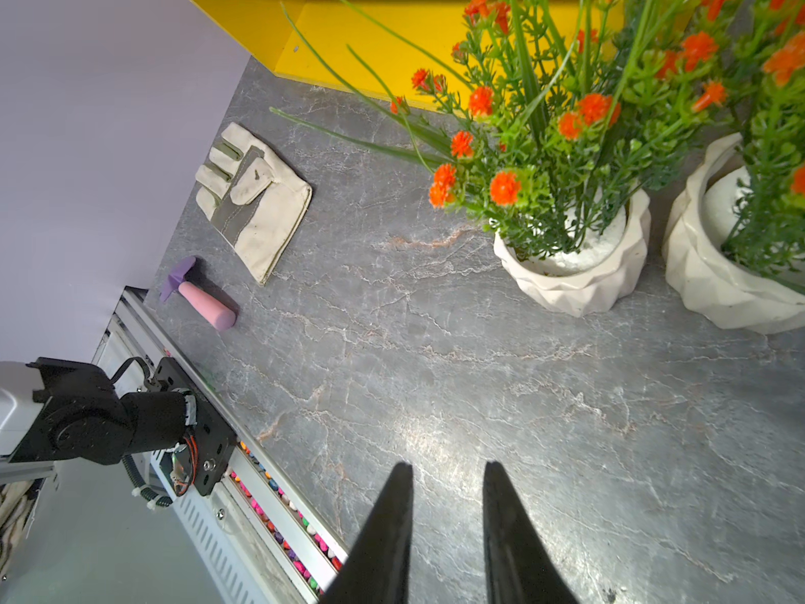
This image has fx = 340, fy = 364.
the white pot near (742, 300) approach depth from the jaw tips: 78 millimeters
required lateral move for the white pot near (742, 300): right
